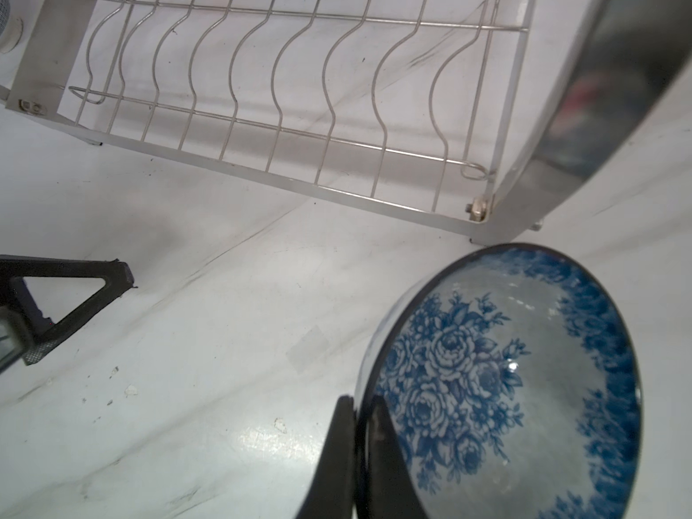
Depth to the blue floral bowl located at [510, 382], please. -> About 14.0 centimeters from the camera.
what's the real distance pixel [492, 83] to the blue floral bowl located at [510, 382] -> The distance is about 18.4 centimeters.
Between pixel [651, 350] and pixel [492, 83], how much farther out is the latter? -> Just about 3.3 centimeters.
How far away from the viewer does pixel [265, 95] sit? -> Its depth is about 25.2 centimeters.
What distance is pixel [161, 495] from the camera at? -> Close to 24.5 centimeters.
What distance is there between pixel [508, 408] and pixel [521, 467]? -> It's about 2.1 centimeters.
